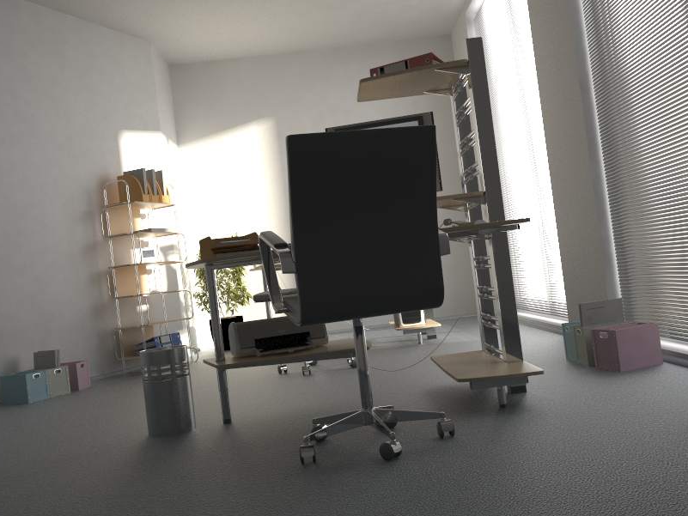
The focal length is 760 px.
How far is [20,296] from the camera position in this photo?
217 inches

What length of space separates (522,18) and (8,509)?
15.6 feet

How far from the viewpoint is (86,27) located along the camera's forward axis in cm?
643

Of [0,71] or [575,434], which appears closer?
[575,434]

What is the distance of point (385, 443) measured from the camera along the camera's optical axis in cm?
242

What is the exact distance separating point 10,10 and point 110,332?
8.56 feet

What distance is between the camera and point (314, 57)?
801 centimetres

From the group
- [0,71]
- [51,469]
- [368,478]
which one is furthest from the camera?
[0,71]

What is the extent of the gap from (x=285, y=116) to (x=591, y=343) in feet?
16.3

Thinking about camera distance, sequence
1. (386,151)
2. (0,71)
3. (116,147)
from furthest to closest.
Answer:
(116,147) → (0,71) → (386,151)

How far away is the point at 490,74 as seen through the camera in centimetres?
681

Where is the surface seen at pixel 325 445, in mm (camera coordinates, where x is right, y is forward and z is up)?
(-68, 2746, -672)

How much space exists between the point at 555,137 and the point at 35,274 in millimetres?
3844

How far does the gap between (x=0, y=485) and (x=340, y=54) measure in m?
6.17

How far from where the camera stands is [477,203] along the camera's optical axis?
11.1 feet

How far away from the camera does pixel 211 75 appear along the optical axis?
26.2 feet

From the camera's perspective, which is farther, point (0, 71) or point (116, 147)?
point (116, 147)

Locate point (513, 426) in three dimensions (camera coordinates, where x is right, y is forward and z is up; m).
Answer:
(0.59, 2.68, -0.59)

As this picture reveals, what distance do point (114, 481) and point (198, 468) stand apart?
11.1 inches

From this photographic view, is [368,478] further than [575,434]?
No

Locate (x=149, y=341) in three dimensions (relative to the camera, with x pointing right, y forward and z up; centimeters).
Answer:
(-161, 632, -69)

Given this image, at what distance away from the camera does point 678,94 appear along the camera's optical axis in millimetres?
3396

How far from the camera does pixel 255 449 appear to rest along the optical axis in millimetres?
2815
